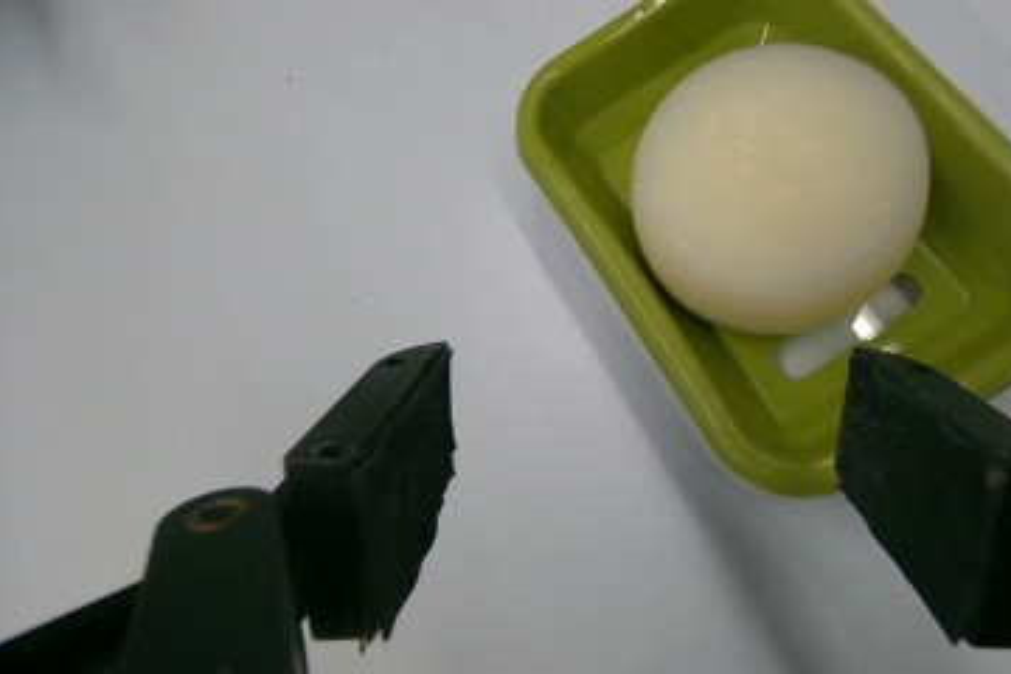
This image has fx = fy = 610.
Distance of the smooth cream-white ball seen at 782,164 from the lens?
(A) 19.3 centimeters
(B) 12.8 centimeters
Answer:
B
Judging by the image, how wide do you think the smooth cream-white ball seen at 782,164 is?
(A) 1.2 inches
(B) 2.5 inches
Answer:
B
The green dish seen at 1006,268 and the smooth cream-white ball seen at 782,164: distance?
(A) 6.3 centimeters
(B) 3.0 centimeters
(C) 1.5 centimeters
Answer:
A
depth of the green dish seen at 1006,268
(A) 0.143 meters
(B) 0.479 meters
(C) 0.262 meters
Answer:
A
